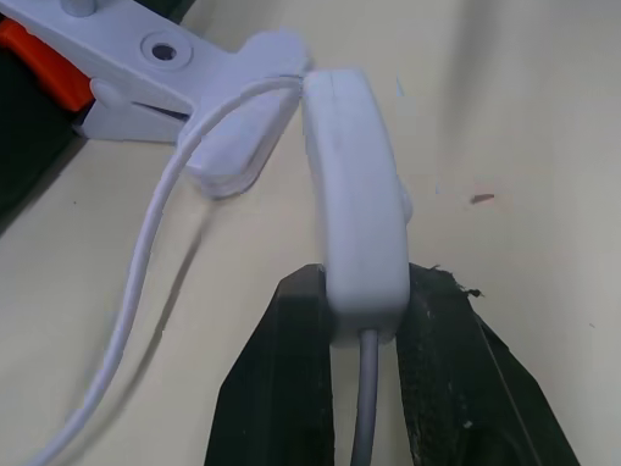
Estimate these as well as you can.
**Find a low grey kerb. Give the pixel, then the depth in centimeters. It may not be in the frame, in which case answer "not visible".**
not visible

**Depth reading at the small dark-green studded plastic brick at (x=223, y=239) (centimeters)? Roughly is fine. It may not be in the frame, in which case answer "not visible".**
not visible

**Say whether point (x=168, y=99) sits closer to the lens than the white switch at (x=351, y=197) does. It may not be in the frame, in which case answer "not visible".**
No.

